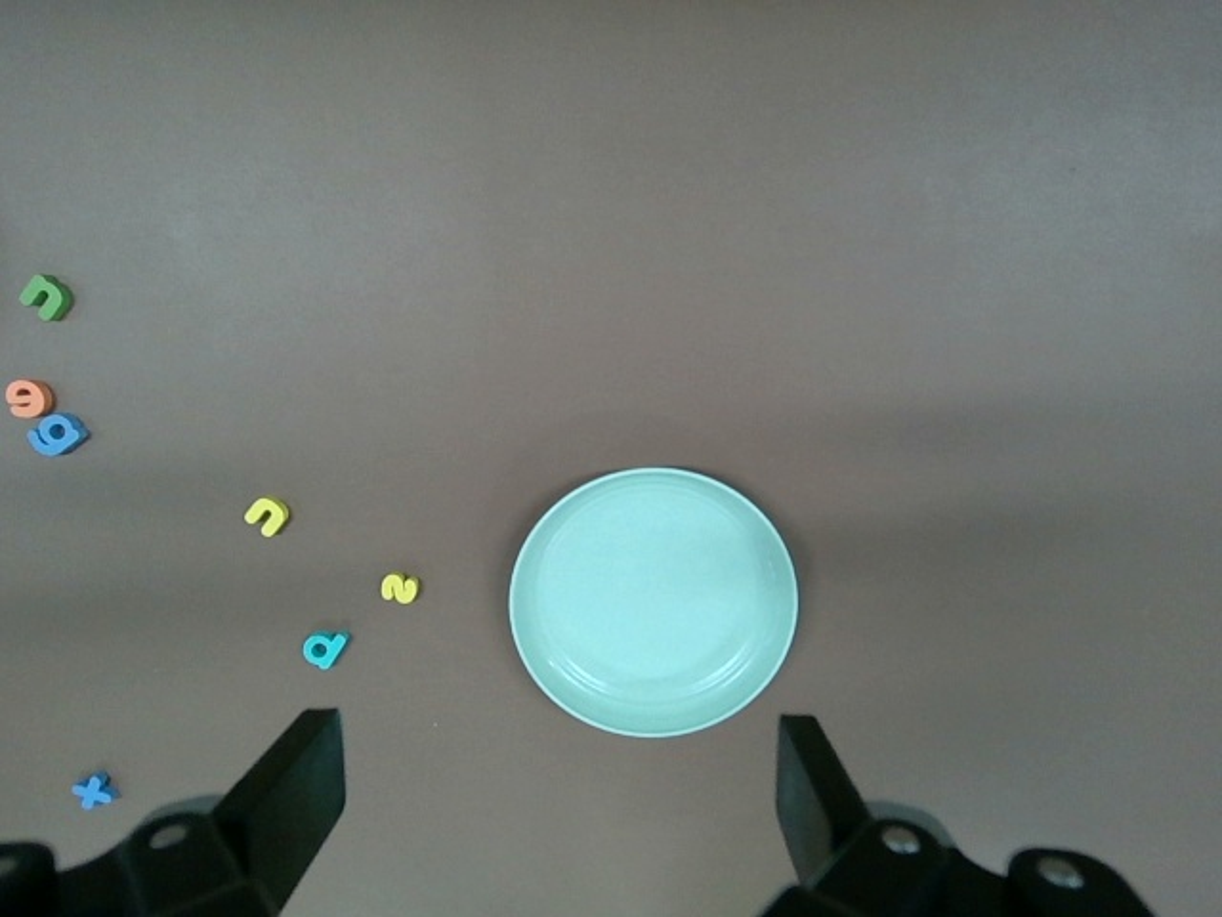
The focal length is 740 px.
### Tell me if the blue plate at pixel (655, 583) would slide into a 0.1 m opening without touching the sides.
no

